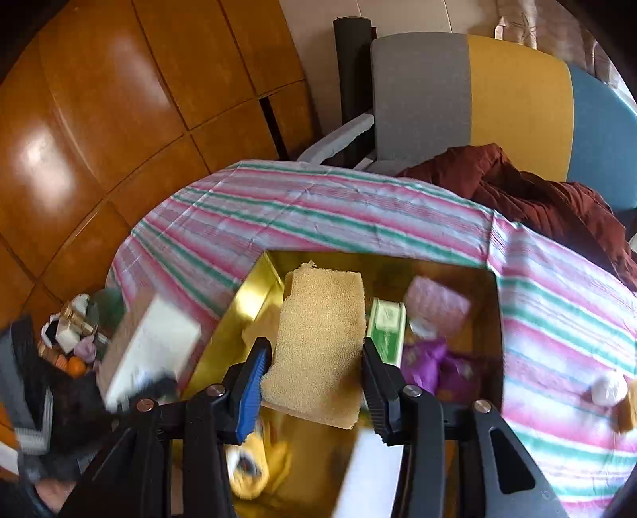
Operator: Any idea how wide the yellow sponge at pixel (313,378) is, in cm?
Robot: ~3.8 cm
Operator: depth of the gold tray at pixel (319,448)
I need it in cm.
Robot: ~19.0 cm
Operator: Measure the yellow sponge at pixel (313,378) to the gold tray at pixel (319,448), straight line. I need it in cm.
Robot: ~15.0 cm
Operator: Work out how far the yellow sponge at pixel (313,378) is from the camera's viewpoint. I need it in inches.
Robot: ~3.9 in
